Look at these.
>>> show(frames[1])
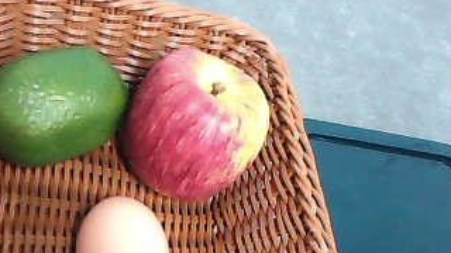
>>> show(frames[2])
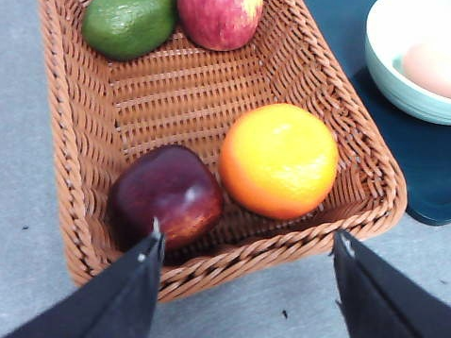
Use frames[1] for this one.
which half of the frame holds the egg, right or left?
left

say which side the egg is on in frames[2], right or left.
right

